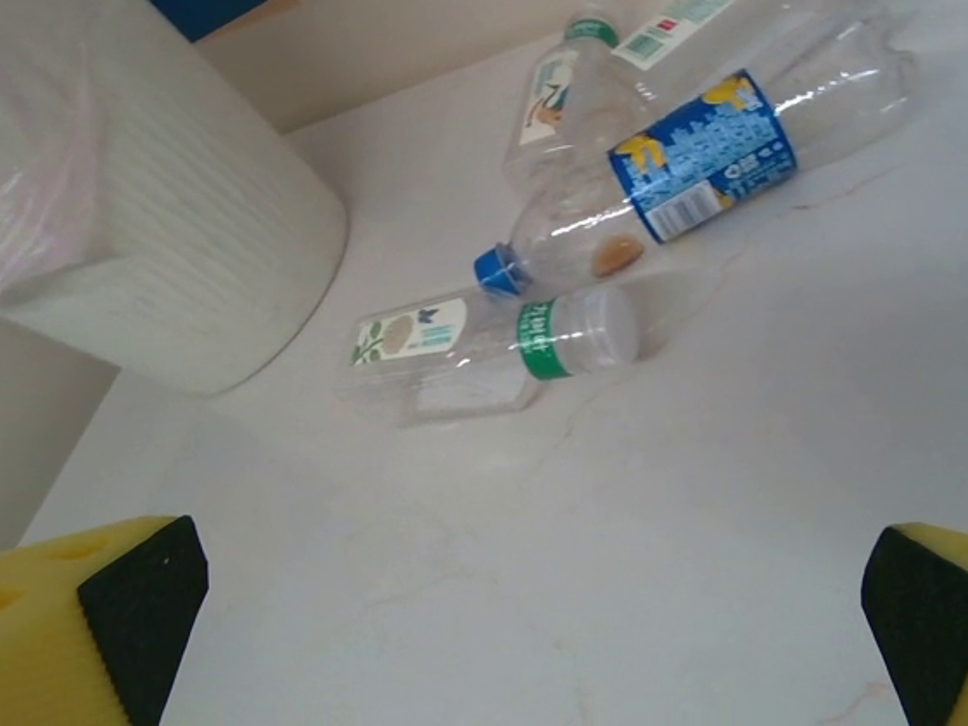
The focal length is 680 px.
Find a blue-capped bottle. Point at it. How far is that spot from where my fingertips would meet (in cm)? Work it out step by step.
Where the fingertips would meet: at (533, 554), depth ~ 9.4 cm
Blue-capped bottle: at (790, 113), depth ~ 31.5 cm
Forward = object depth - fingertip depth = 31.5 - 9.4 = 22.1 cm
Right of the fingertips ~ 12.3 cm
Down from the fingertips ~ -12.6 cm
Distance = sqrt(forward**2 + right**2 + down**2) = sqrt(22.1**2 + 12.3**2 + (-12.6)**2) = 28.3 cm
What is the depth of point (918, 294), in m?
0.28
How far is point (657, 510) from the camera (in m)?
0.29
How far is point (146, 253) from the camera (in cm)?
43.5
